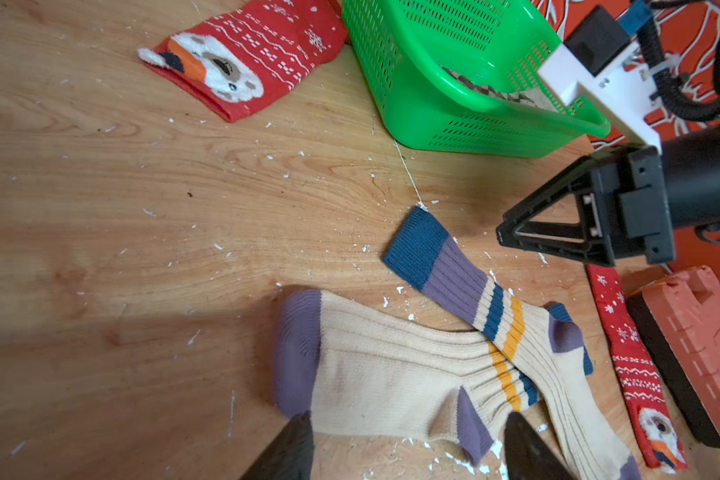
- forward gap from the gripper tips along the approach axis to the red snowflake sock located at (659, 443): 13.6 centimeters
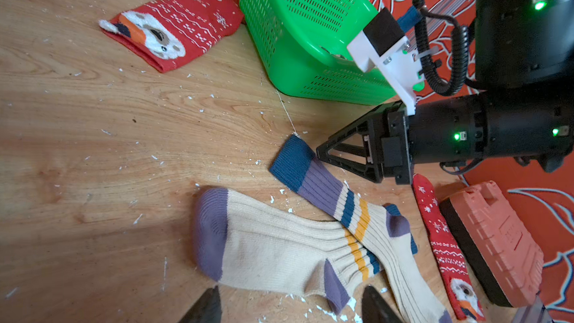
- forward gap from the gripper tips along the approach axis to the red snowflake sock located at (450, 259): 20.7 centimeters
